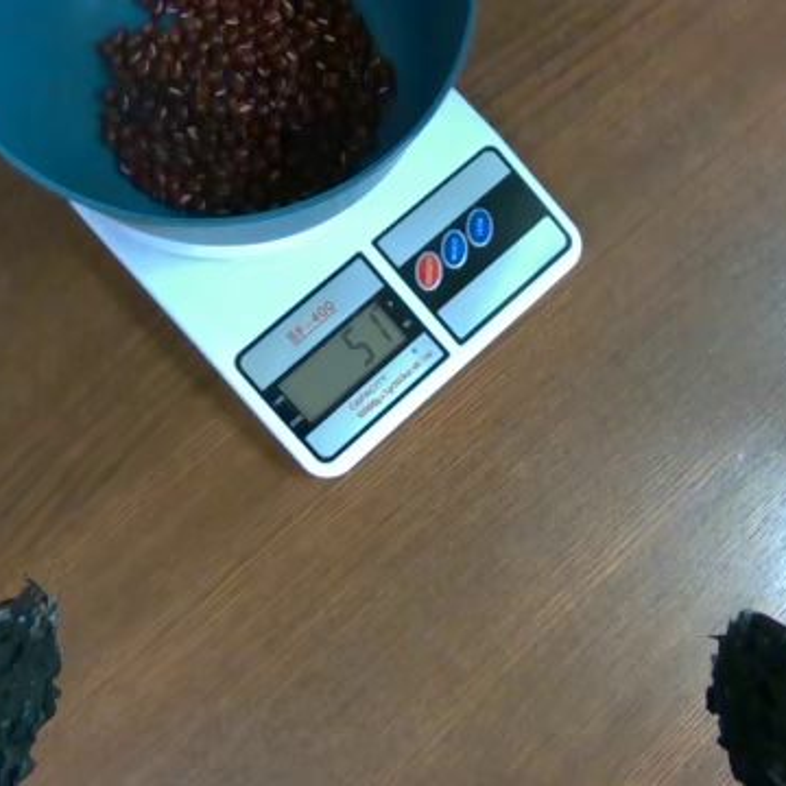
The end effector reaches the teal-blue bowl @ [12, 46] with its fingertips after moving 5 inches left, 3 inches up and 8 inches forward.
The forward offset of the scale @ [341, 317] from the gripper's fingertips along the approach axis is 8 inches.
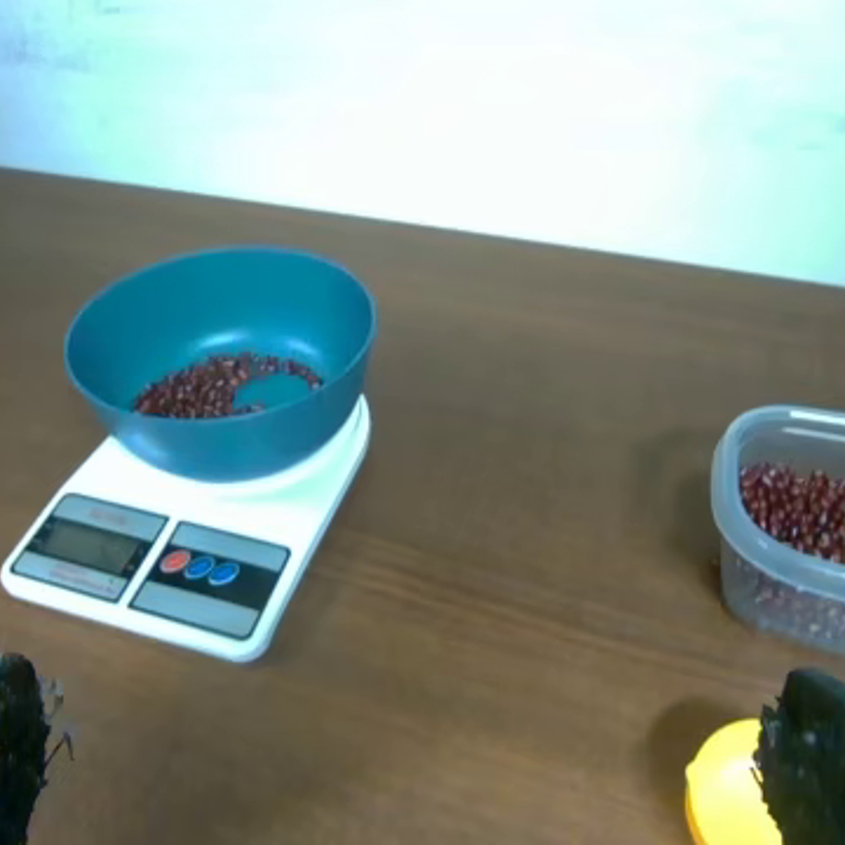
The end effector reaches the yellow scoop @ [719, 773] with its fingertips after moving 5 inches right, 7 inches down and 6 inches forward.
The forward offset of the scale @ [167, 555] from the gripper's fingertips along the approach axis is 10 inches.
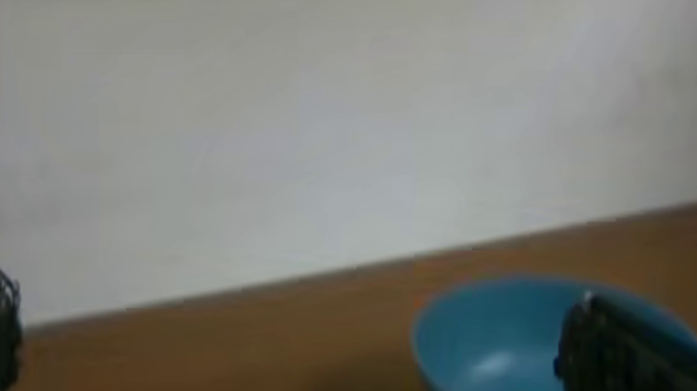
The end effector reaches the bowl @ [485, 337] with its fingertips after moving 5 inches right, 10 inches down and 9 inches forward.
